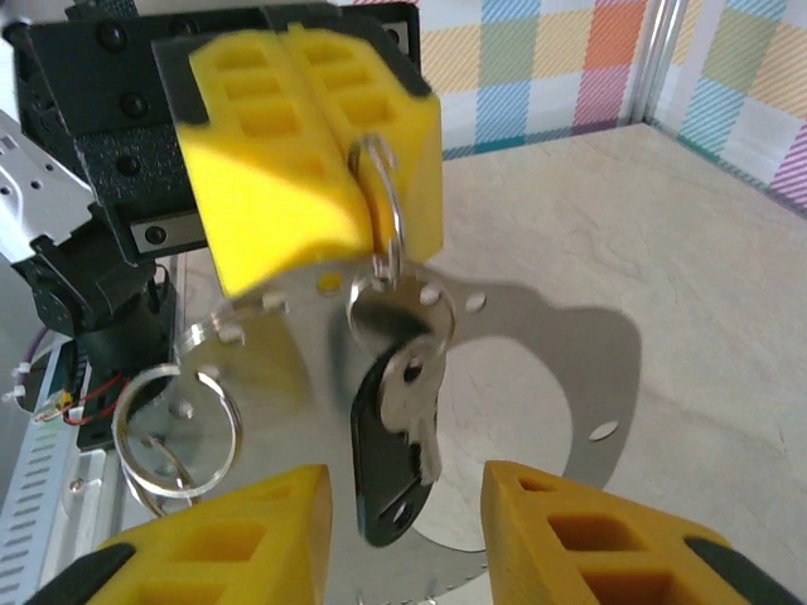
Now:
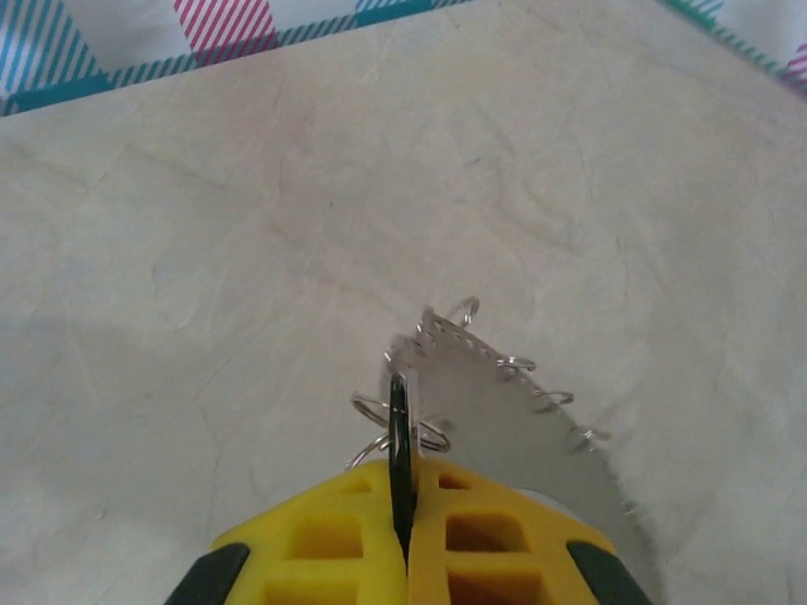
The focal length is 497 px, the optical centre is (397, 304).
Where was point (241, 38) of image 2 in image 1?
hidden
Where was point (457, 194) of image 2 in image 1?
[565, 248]
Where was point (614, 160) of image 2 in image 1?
[661, 233]
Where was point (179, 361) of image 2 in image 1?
hidden
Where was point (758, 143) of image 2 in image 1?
[752, 227]
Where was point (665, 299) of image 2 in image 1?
[700, 305]
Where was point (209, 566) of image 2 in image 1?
on the gripper
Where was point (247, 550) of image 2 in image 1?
on the gripper
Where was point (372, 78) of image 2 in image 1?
[498, 183]
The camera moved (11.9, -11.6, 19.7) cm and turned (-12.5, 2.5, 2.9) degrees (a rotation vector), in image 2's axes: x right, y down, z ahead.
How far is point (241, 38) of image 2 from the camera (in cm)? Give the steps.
Same point in image 1: hidden, so can't triangulate
Estimated depth ≈ 50.5 cm
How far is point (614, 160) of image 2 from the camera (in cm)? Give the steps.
Same point in image 1: (661, 233)
Lens distortion: small
Corrected for the turn = (661, 233) rotated by (12.5, -2.5, -2.9) degrees = (642, 106)
Parallax in y = 106 - 160 = -54 px
Pixels from centre = 106 - 304 = -198 px
Depth = (focal length · move down - pixels from centre · move ahead) / parallax = (497 · (-11.6) - (-198) · 19.7) / (-54) = (-5765.2 - (-3900.6)) / (-54) = -1864.6 / (-54) = 34.5 cm
